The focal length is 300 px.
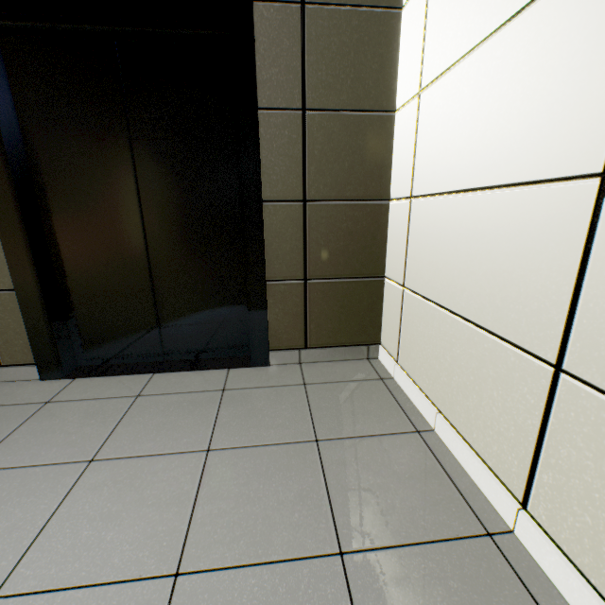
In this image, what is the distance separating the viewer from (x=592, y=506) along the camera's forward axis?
77 centimetres

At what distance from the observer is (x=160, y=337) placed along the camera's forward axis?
7.05ft

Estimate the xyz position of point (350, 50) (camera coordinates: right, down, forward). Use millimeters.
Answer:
(268, -1413, 1696)

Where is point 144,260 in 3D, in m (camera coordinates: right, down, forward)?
(-1.04, -0.28, 1.99)

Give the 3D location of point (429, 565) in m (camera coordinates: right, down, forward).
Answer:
(0.39, 0.80, 0.92)

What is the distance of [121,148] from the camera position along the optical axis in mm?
1806

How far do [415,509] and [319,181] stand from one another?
1.72m

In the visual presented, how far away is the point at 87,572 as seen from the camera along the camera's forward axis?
91cm

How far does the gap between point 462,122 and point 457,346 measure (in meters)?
0.91

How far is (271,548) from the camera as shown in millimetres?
971

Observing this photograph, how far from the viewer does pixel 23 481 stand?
4.03 feet

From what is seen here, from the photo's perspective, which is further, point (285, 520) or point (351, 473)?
point (351, 473)

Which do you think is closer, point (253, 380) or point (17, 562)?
point (17, 562)

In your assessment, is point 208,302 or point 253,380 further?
point 208,302

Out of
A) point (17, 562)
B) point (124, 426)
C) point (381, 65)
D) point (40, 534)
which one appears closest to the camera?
point (17, 562)

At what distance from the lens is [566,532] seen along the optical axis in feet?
2.74

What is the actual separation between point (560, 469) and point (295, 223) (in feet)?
5.37

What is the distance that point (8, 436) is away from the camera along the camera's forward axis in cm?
149

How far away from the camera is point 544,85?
33.3 inches

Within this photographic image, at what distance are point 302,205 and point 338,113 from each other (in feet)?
1.83

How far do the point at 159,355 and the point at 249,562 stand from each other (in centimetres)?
158

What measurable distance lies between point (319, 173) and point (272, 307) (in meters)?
0.91

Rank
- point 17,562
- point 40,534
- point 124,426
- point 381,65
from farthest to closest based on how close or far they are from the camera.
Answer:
point 381,65 → point 124,426 → point 40,534 → point 17,562
